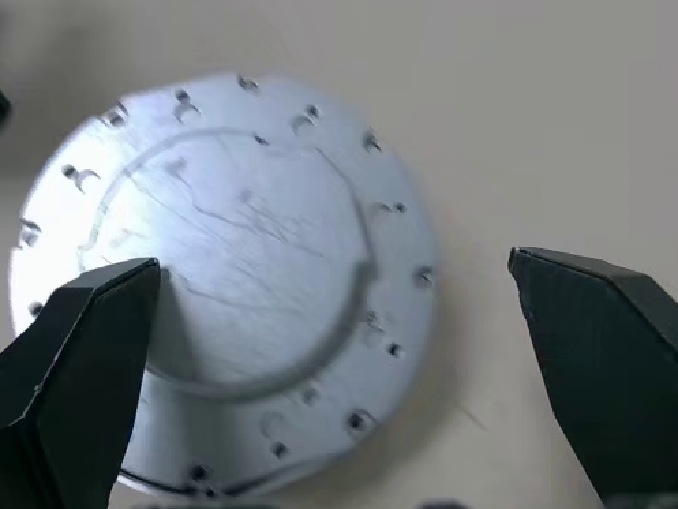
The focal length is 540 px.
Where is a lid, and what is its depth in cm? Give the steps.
Pixel: (239, 283)
Endpoints: (110, 110), (352, 450)
Span in the image = sqrt((352 - 110)^2 + (450 - 110)^2) = 417 px
Real span: about 8.5 cm
Distance = focal length * real span / span in the image = 540 * 8.5 / 417 = 11.0 cm
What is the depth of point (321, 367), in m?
0.100
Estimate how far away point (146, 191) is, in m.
0.110
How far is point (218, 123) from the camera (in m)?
0.115
